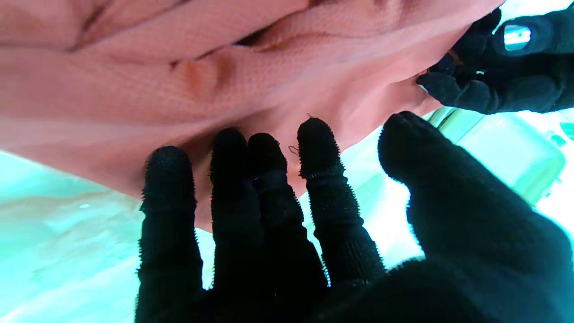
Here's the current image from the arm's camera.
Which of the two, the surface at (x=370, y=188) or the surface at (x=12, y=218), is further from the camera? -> The surface at (x=370, y=188)
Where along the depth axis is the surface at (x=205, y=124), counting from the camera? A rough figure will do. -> 11 cm
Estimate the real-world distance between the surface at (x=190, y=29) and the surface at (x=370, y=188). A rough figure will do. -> 59 cm
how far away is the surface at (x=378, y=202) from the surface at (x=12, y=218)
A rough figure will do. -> 61 cm
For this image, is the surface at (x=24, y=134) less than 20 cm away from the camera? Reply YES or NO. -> YES
